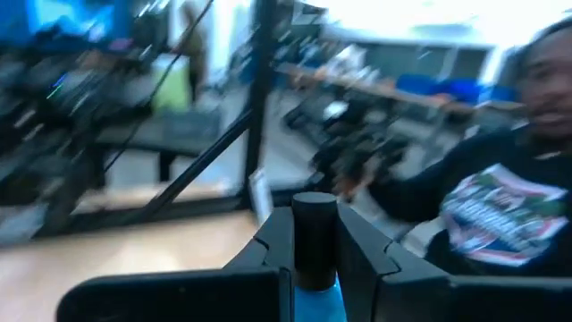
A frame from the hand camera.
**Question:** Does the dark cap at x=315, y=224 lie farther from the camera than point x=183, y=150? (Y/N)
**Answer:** N

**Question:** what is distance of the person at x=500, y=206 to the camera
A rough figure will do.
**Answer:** roughly 25 inches

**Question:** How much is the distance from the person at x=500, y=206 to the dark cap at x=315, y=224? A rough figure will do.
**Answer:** roughly 28 inches

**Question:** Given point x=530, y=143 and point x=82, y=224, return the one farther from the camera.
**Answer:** point x=530, y=143

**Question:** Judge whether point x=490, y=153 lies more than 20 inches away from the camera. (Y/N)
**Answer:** Y

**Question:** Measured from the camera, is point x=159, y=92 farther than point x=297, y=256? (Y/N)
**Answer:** Y

